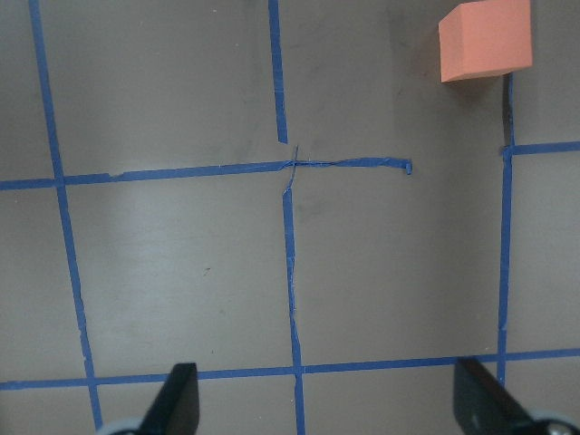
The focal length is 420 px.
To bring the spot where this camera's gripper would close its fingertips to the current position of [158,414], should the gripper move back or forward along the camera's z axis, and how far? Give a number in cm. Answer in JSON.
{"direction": "back", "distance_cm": 4.8}

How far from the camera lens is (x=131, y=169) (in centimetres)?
45.2

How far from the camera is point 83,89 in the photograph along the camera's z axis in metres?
0.44

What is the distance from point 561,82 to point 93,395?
62.7 cm

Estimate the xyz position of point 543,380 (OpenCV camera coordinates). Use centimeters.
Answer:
(29.6, 19.0, 49.2)

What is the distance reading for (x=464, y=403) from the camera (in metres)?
0.14

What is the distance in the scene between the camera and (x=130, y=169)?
1.482 ft

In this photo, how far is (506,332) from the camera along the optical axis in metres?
0.48

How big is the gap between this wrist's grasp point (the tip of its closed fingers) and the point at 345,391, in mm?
370

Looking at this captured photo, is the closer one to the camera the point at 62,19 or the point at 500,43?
the point at 500,43

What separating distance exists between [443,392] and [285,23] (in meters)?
0.45

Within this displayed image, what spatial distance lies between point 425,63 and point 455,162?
0.11 metres

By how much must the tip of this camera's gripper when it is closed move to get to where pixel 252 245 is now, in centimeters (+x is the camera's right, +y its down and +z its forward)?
(-5.5, -2.9, 30.5)

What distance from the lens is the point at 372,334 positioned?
1.587 ft

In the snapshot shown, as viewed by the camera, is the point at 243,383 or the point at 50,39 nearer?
the point at 50,39

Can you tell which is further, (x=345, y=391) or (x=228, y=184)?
(x=345, y=391)

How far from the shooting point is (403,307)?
1.567 feet

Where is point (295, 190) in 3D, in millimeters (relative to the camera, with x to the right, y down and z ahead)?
(5, -31, 455)

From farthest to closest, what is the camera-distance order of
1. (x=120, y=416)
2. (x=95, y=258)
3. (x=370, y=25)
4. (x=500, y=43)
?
1. (x=120, y=416)
2. (x=95, y=258)
3. (x=370, y=25)
4. (x=500, y=43)

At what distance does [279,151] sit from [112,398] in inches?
13.86

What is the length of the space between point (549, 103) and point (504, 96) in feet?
0.16

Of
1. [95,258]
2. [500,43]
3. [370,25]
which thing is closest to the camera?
[500,43]

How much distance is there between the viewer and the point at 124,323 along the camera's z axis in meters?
0.48

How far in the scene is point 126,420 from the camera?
1.655 feet

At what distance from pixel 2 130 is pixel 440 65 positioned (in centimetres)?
46.6

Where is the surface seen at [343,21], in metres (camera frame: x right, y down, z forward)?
(0.052, -0.200, 0.424)

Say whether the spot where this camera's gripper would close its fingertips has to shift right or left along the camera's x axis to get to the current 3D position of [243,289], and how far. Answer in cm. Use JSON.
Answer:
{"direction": "left", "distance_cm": 6.6}
